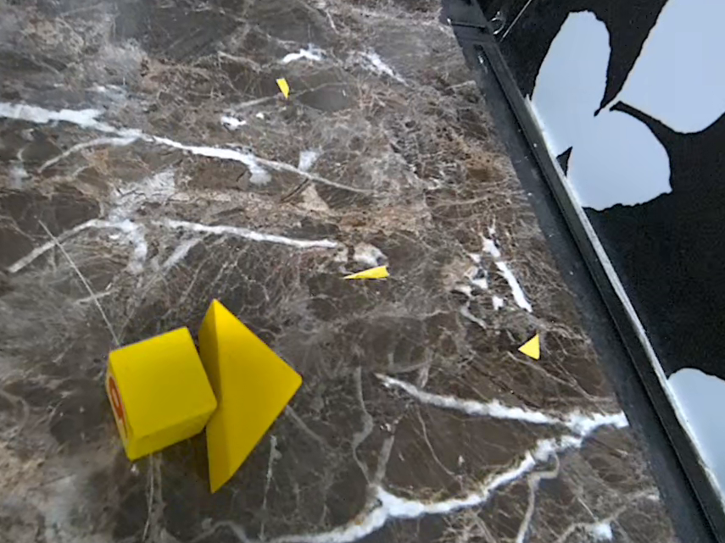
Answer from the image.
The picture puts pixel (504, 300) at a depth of 30.4 centimetres.
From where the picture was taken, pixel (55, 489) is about 17.3 centimetres away.
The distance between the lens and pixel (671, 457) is 32.5 centimetres.
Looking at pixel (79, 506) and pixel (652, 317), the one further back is pixel (652, 317).
